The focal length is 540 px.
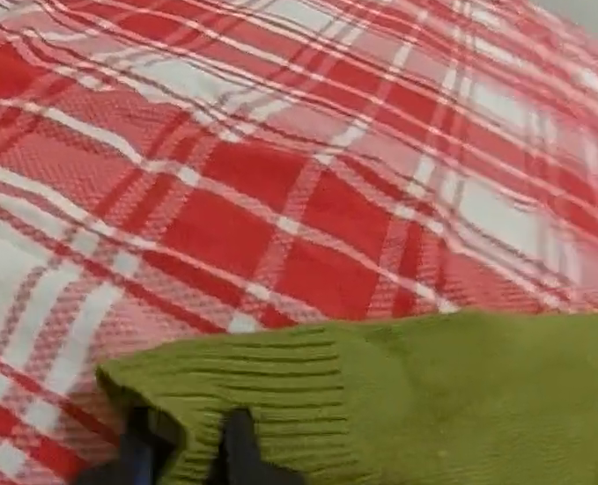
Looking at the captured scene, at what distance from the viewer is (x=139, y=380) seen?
113 millimetres

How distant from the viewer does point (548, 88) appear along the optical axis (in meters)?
0.466

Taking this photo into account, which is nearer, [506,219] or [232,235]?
[232,235]

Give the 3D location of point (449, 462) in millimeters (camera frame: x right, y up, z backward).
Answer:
(42, -56, -130)

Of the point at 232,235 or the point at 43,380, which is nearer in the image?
the point at 43,380

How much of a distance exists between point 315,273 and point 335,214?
0.035 meters

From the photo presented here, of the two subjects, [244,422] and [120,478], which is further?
[244,422]

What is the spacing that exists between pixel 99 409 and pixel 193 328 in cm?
3.6

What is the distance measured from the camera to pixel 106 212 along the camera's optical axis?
0.164m

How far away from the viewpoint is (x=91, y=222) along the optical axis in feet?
0.523

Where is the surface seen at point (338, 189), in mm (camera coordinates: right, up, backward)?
(16, 21, -214)

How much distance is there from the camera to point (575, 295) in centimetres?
22.3

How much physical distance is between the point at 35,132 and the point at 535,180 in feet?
0.887

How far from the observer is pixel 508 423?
14.7cm

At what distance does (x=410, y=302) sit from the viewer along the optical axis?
0.179m

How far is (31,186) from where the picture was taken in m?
0.163

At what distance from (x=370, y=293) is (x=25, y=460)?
0.116m

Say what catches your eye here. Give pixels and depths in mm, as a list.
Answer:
- ribbed cuff [204, 393]: 117 mm
